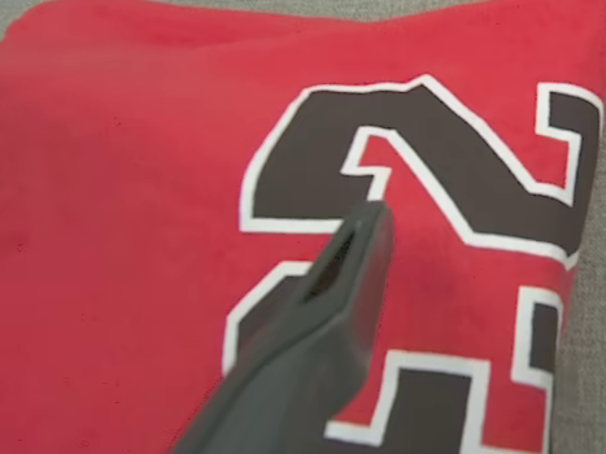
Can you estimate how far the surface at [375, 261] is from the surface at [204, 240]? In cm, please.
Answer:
About 5.7 centimetres
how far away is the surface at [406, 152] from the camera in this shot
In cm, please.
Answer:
About 13.0 centimetres
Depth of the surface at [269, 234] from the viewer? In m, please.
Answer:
About 0.135 metres
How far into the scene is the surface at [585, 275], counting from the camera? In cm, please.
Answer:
About 14.4 centimetres
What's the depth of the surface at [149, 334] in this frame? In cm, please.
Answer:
About 15.4 centimetres
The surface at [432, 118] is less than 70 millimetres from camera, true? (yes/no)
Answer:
No
